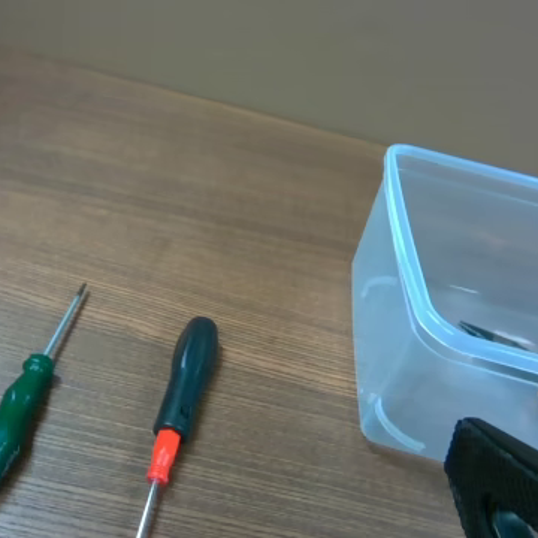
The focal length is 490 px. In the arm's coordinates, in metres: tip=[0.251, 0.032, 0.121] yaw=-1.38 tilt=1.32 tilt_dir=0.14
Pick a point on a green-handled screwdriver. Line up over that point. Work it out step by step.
Green-handled screwdriver: at (11, 419)
Going straight down, the gripper lands: below the image
Error right in the image ≈ -0.074 m
Error up in the image ≈ 0.071 m
Image right, in the arm's axes = (cos(yaw), sin(yaw)) = (cos(-1.38), sin(-1.38)) = (0.190, -0.982)
Image up, in the arm's axes = (-sin(yaw), cos(yaw)) = (0.982, 0.190)
Move = error right × image right + error up × image up = -0.074 × (0.190, -0.982) + 0.071 × (0.982, 0.190) = (0.056, 0.086) m
Target = tip + move = (0.251, 0.032) + (0.056, 0.086) = (0.307, 0.118) m
Distance to move = √(0.056² + 0.086²) = 0.103 m
Lined up already (within 0.02 m)? 0.103 ≥ 0.02, so no
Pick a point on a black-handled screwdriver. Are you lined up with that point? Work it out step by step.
Black-handled screwdriver: at (198, 344)
Going straight down, the gripper lands: below the image
Error right in the image ≈ 0.009 m
Error up in the image ≈ 0.127 m
Image right, in the arm's axes = (cos(yaw), sin(yaw)) = (cos(-1.38), sin(-1.38)) = (0.190, -0.982)
Image up, in the arm's axes = (-sin(yaw), cos(yaw)) = (0.982, 0.190)
Move = error right × image right + error up × image up = 0.009 × (0.190, -0.982) + 0.127 × (0.982, 0.190) = (0.126, 0.015) m
Target = tip + move = (0.251, 0.032) + (0.126, 0.015) = (0.377, 0.047) m
Distance to move = √(0.126² + 0.015²) = 0.127 m
Lined up (within 0.02 m)? 0.127 ≥ 0.02, so no
